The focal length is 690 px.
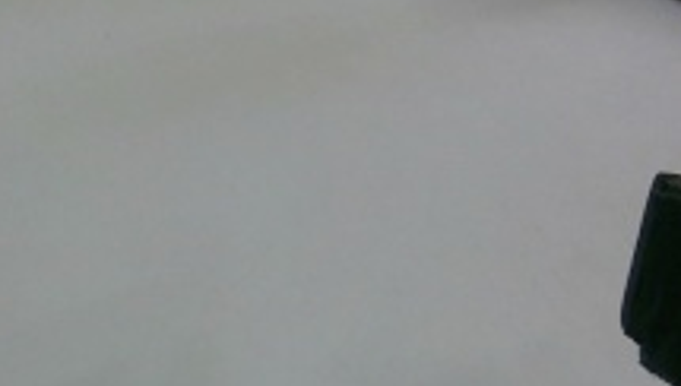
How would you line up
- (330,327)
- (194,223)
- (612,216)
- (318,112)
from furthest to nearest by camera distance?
(318,112), (612,216), (194,223), (330,327)

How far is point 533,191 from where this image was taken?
27.5 cm

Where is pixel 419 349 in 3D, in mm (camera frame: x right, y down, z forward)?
(22, 45, 208)

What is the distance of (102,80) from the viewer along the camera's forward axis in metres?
0.296

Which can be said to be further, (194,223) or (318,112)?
(318,112)

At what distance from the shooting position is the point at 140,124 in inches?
10.80

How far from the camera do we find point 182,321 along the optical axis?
20.1 centimetres

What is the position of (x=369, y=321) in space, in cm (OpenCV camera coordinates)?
(0.8, 3.9, 21.3)

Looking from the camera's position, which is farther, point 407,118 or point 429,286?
point 407,118

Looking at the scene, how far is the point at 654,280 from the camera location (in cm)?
9.2

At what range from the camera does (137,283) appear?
210 mm

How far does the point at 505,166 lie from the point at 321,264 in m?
0.097

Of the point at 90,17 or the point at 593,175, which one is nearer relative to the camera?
the point at 593,175

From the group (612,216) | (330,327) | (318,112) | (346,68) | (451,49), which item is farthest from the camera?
(451,49)

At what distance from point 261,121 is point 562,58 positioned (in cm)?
16.7

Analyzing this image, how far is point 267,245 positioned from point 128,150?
7.3cm

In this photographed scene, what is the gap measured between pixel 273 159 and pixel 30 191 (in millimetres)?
92

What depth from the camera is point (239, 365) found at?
0.193m

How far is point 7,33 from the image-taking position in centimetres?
31.8

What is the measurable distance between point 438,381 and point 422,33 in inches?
8.53

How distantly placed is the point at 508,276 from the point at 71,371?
141 millimetres

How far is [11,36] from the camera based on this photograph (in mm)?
317

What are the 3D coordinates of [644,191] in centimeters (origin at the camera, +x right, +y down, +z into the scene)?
(11.4, -0.1, 28.4)
